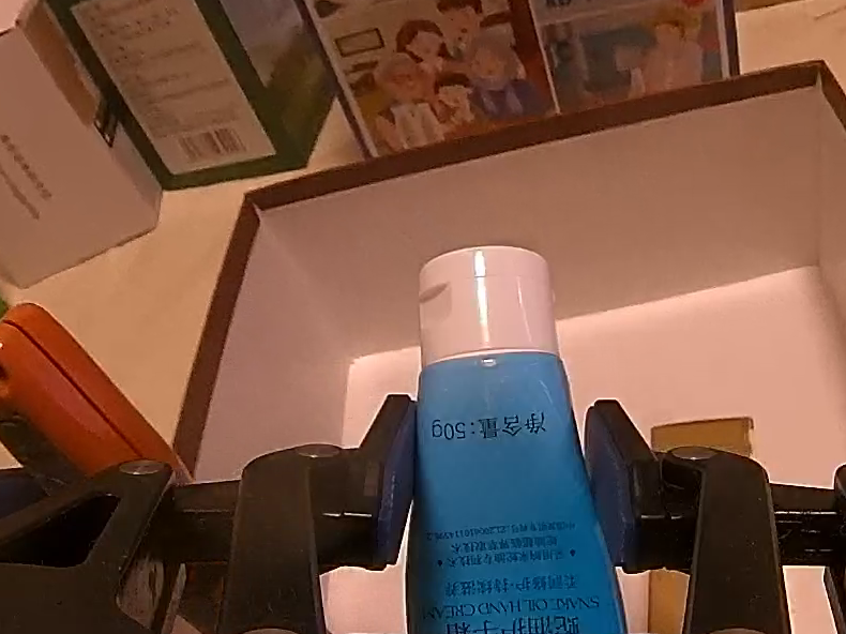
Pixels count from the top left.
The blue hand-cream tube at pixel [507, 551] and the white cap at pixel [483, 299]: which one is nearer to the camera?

blue hand-cream tube

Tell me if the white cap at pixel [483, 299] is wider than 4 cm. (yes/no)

No

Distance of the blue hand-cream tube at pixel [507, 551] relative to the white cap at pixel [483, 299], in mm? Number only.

45

